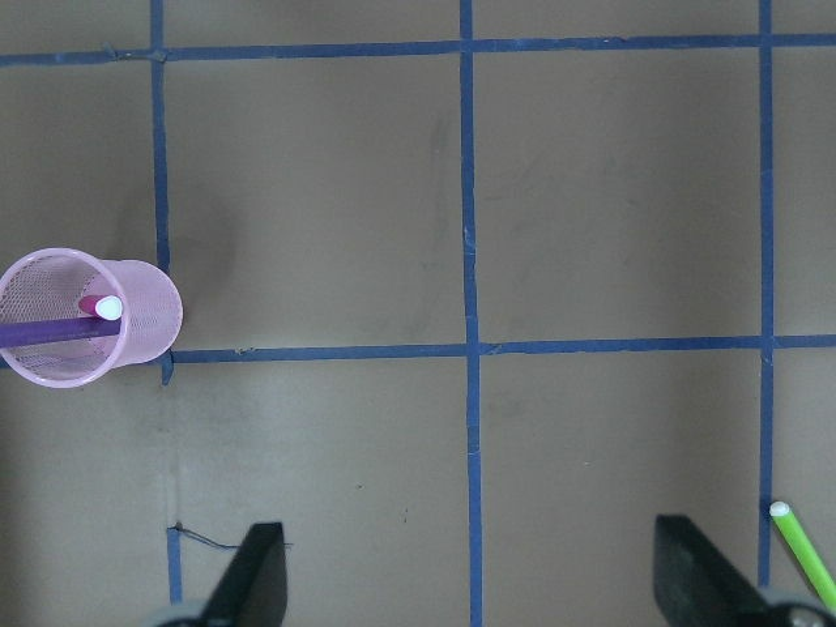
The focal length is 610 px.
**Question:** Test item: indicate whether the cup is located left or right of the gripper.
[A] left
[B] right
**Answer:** A

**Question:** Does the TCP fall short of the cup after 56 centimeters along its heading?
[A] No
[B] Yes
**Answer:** A

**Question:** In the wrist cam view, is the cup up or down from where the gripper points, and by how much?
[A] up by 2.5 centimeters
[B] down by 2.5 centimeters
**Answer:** A

